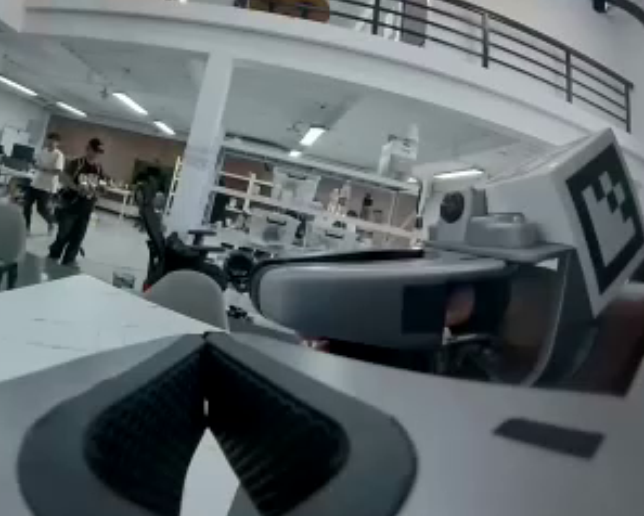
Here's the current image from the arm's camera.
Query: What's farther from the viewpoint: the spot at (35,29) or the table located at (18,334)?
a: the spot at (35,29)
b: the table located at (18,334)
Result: a
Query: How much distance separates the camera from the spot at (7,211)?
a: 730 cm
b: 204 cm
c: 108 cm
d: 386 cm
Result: c
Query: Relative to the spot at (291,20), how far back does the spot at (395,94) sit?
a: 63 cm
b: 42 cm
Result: b
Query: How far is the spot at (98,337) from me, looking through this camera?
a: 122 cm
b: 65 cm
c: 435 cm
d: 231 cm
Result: b
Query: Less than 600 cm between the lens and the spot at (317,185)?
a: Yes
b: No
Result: a
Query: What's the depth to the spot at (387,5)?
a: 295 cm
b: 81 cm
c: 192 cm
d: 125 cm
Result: a
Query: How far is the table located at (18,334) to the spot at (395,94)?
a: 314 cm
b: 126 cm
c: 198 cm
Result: a
